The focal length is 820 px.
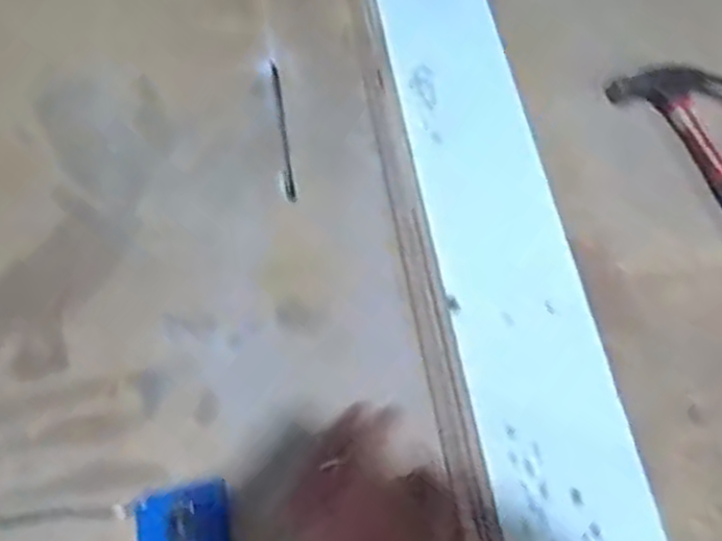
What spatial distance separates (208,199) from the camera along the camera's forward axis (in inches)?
28.69

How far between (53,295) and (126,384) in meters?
0.10

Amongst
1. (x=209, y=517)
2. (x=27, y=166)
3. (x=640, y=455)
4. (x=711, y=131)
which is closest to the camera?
(x=209, y=517)

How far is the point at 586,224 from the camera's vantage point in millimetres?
744

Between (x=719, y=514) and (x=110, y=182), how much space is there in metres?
0.56

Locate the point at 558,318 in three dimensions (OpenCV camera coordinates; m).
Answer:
(0.166, 0.040, 0.692)

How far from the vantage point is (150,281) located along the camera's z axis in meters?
0.69

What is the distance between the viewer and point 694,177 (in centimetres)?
77.9

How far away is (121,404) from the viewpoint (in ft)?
2.12

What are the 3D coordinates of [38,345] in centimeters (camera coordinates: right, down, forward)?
(-26.3, 6.1, 65.6)

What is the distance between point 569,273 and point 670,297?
0.288ft

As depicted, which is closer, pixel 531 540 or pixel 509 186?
pixel 531 540

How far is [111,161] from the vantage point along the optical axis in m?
0.72

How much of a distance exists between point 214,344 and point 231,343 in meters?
0.01

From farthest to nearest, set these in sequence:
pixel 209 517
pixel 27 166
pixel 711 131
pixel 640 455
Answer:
pixel 711 131, pixel 27 166, pixel 640 455, pixel 209 517

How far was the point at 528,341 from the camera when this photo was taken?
67.8 centimetres

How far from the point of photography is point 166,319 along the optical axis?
26.86 inches

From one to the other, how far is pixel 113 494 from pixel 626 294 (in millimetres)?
452

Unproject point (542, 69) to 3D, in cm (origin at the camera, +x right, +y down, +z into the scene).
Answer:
(18.2, -20.3, 82.4)

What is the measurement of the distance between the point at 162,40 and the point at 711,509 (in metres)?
0.68

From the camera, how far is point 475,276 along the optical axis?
695 millimetres

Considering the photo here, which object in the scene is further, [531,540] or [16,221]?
[16,221]

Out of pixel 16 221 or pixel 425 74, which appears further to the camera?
pixel 425 74
